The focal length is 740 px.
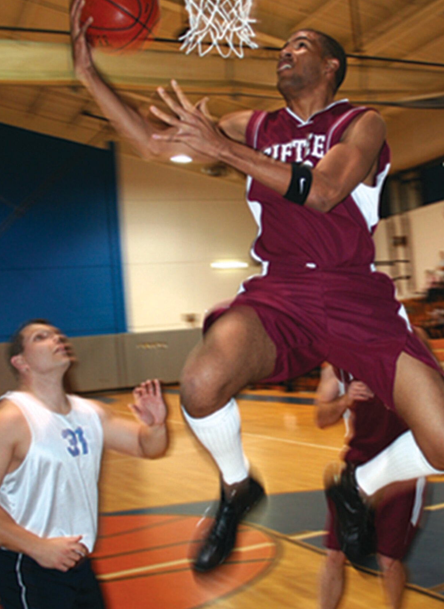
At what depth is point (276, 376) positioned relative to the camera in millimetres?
2378

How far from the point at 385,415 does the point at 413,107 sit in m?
8.05

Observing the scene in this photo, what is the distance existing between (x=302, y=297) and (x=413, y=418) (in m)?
0.50

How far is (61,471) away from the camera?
2.41 m

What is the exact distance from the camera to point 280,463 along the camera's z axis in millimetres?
7032

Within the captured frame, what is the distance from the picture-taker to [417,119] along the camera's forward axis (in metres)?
14.4

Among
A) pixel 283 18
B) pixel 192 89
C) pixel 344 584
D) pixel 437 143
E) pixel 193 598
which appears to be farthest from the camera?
pixel 437 143

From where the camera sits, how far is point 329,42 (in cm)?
261

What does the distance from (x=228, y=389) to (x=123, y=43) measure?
1642 millimetres

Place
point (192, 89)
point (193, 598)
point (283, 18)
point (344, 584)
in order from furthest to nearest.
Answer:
point (283, 18)
point (192, 89)
point (193, 598)
point (344, 584)

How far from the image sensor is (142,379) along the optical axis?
1626 centimetres

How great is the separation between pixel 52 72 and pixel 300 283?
260 inches

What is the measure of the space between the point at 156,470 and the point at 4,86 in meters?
9.49

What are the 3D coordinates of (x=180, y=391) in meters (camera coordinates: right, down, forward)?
(-0.13, 0.27, 2.31)

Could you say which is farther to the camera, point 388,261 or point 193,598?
point 388,261

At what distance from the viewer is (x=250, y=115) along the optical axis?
2.70 meters

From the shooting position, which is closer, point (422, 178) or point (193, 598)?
point (193, 598)

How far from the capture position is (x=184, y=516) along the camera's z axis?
5.23 metres

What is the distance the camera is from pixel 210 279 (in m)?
17.4

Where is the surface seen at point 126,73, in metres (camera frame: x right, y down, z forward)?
(-1.05, -2.55, 8.11)

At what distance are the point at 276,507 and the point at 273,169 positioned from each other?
146 inches

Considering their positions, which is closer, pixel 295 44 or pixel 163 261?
pixel 295 44

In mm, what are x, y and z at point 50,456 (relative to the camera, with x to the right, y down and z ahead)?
(-548, 486, 2387)
